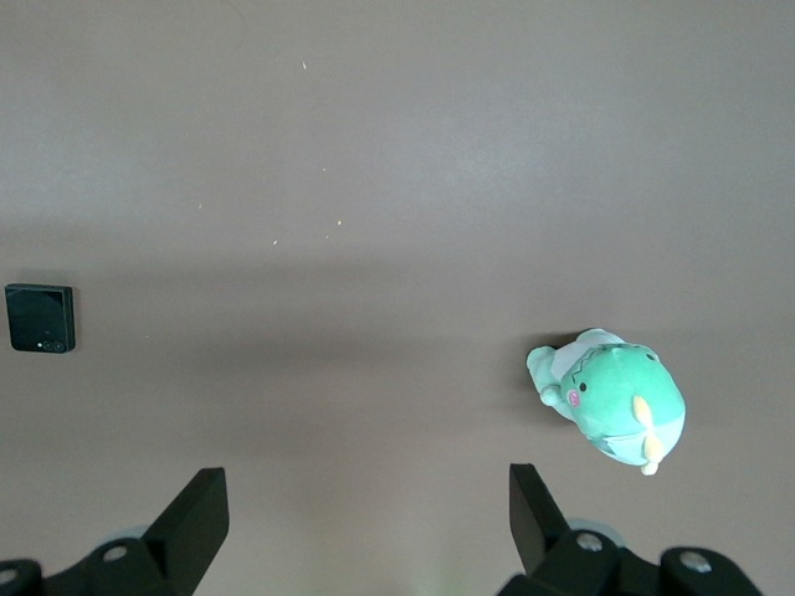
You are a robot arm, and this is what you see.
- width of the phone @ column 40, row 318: 7.8 cm
